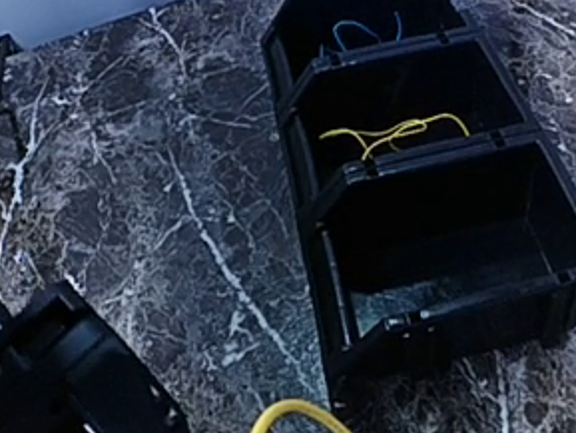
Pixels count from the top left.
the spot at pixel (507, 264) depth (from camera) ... 46.7 cm.
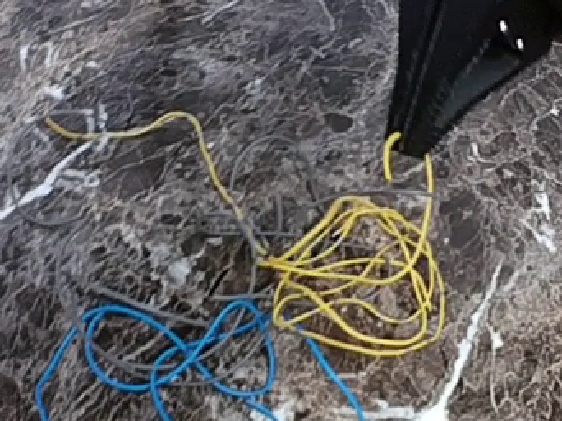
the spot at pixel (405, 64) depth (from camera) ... 19.9 cm.
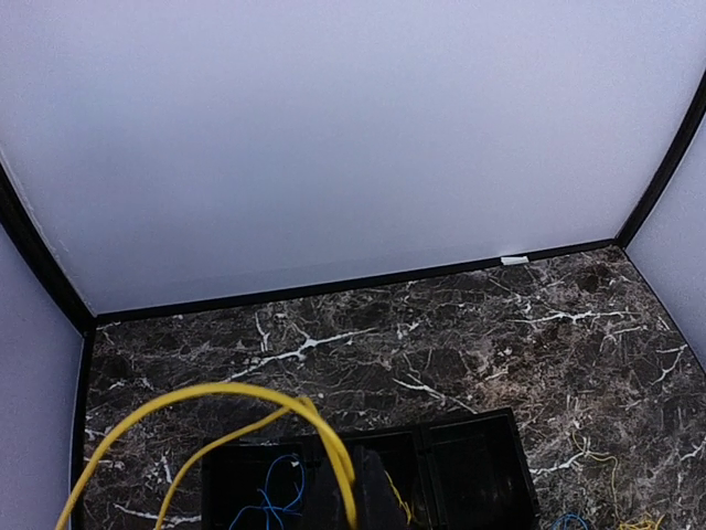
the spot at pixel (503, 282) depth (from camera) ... 64.8 cm.
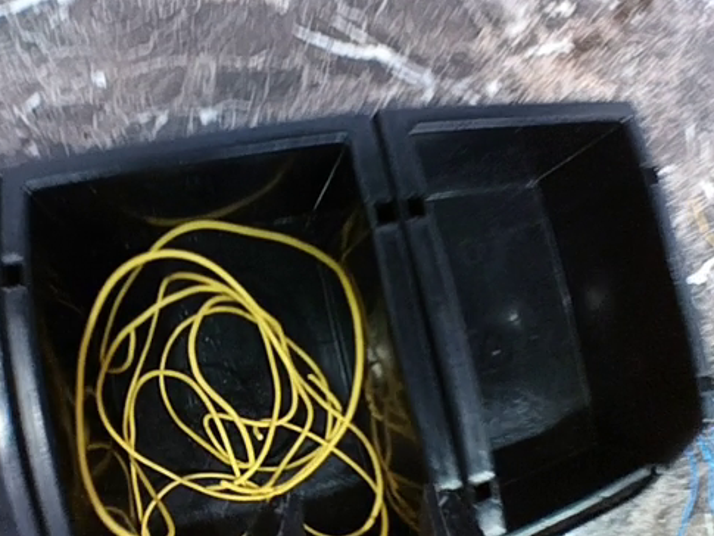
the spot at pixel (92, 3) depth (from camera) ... 22.2 cm.
